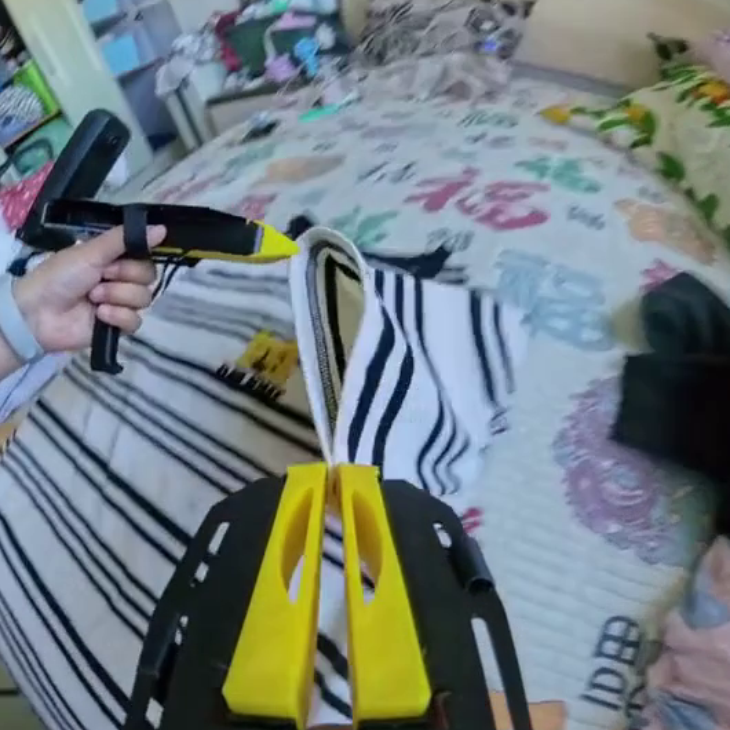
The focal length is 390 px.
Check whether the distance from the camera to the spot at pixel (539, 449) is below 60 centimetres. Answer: Yes
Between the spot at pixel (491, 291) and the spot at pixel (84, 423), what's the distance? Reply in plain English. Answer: ~44.7 centimetres
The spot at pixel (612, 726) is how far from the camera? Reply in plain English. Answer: Depth: 14.2 centimetres.
